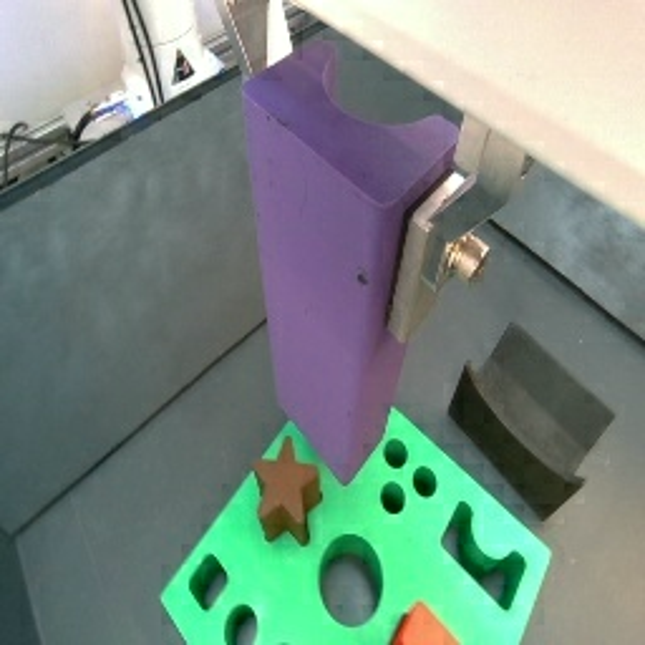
1. I'd like the distance from the camera to the spot at [323, 81]. Reply in plain English.
Estimated at 0.136 metres.
2. What depth does the camera see the spot at [51, 306] at? Reply in plain English.
The camera is 0.391 metres from the spot at [51, 306].
3. Can you estimate how far the spot at [258, 197] is from the spot at [86, 202]? Reply in plain English.
Around 0.329 metres, point to point.
4. I want to know how far the spot at [621, 505] is from the camera. Reply in plain English.
0.385 metres or so.
5. Is the spot at [86, 202] less than 0.9 metres away from where the picture was taken?
Yep.
6. Estimate how far from the lens the spot at [258, 197] is. Reply in plain English.
The depth is 0.155 metres.
